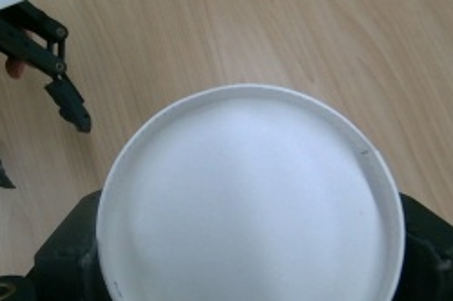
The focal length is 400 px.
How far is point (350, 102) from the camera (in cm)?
34.4
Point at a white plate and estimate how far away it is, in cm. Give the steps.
Pixel: (250, 220)
Edges: (98, 235), (403, 235)
Apparent span = 403 - 98 = 305 px
Real span ≈ 5.9 cm
Distance from the camera = focal length · real span / apparent span = 400 · 5.9 / 305 = 7.7 cm
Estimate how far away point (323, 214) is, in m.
0.08
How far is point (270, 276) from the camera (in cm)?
7.7
